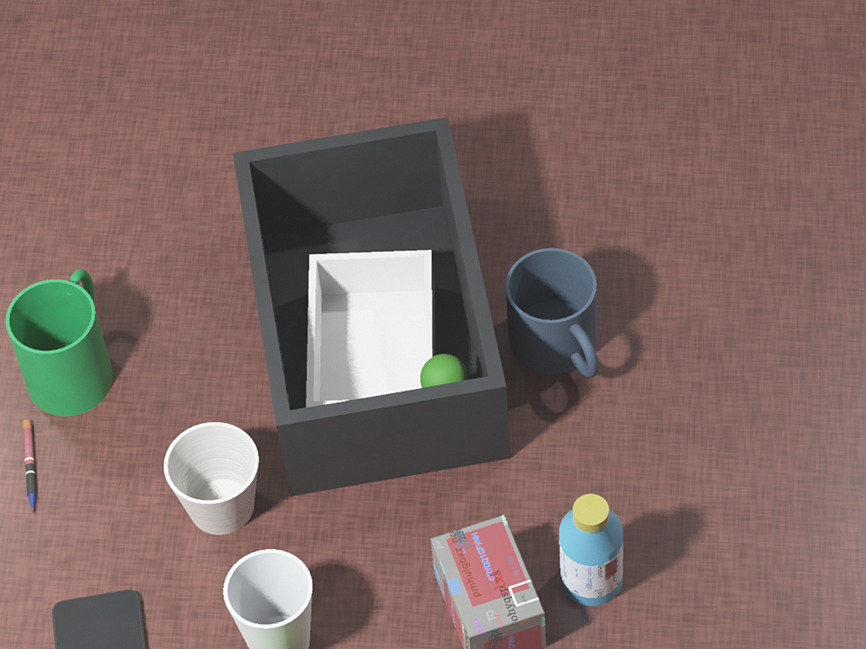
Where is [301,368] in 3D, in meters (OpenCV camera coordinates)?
(-0.121, 0.040, 2.507)

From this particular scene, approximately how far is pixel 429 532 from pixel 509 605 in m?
0.145

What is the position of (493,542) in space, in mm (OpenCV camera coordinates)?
(51, 185, 2325)

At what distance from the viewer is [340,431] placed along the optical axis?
92.91 inches

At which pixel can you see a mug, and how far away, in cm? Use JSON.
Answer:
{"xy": [57, 328], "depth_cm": 251.2}

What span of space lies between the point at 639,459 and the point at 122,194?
57.7 cm

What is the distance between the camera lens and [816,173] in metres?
2.601

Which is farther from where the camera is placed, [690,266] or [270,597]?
[690,266]

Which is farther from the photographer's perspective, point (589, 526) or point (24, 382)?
point (24, 382)

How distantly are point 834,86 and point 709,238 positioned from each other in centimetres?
22.0

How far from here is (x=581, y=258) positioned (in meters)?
2.459

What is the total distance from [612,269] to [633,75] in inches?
9.19

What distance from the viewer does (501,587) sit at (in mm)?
2300

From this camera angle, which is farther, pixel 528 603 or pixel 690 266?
pixel 690 266

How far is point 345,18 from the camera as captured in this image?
8.995ft

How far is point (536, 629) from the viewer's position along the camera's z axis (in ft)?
7.564

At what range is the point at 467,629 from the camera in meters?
2.279

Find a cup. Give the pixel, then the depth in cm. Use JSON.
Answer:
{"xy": [214, 476], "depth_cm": 244.0}

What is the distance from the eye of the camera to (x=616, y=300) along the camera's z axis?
2533mm
